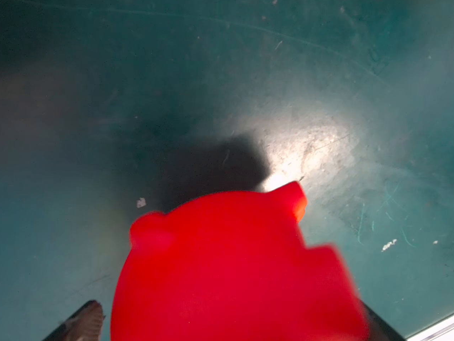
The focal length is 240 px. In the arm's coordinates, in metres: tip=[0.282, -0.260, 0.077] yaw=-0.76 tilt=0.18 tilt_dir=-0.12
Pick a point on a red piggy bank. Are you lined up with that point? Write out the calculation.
Red piggy bank: pixel (225, 293)
Going straight down, the gripper lands at: (221, 293)
Offset right in the picture ≈ 0.000 m
Offset up in the picture ≈ 0.010 m
Picture right, in the arm's axes = (cos(yaw), sin(yaw)) = (cos(-0.76), sin(-0.76)) = (0.725, -0.689)
Picture up, in the arm's axes = (-sin(yaw), cos(yaw)) = (0.689, 0.725)
Move = offset right · picture right + offset up · picture up = 0.000 · (0.725, -0.689) + 0.010 · (0.689, 0.725) = (0.007, 0.007) m
New position = tip + move = (0.282, -0.260) + (0.007, 0.007) = (0.289, -0.253) m
Distance to move = √(0.007² + 0.007²) = 0.010 m
Lined up (within 0.02 m)? 0.010 < 0.02, so yes
